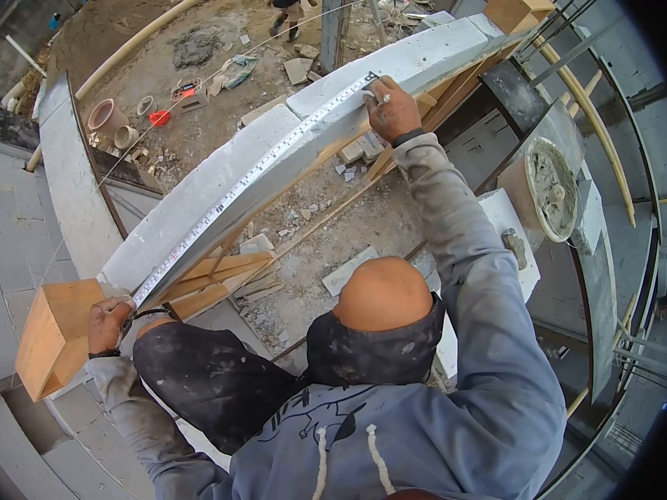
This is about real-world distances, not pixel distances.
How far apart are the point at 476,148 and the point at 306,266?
195.7 centimetres

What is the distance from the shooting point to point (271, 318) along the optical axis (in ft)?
8.523

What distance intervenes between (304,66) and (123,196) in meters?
2.546

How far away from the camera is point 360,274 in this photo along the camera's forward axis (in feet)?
0.895

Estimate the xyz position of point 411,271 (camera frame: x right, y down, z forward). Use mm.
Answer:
(87, 24, 279)

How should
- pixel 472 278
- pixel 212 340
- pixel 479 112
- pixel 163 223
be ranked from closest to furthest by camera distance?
pixel 472 278
pixel 212 340
pixel 163 223
pixel 479 112

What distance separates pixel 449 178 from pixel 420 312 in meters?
0.182

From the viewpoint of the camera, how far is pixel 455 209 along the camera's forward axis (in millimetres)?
309

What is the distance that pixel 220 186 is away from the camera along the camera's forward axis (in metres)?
0.376

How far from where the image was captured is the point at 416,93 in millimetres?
507

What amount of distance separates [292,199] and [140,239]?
234.2cm

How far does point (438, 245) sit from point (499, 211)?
38.0 centimetres

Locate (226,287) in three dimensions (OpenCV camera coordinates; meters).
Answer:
(-0.877, 0.317, 1.987)

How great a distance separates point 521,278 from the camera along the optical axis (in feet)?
1.862

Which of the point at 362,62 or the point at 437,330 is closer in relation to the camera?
the point at 437,330

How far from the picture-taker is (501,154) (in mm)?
1464

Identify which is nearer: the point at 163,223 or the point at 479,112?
the point at 163,223

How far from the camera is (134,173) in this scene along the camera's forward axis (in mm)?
1971

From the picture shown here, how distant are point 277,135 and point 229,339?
0.337 m

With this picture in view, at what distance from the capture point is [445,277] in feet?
1.112

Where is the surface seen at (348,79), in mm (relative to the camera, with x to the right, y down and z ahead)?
(35, -308, 391)

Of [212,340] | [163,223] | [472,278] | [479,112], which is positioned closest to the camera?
[472,278]
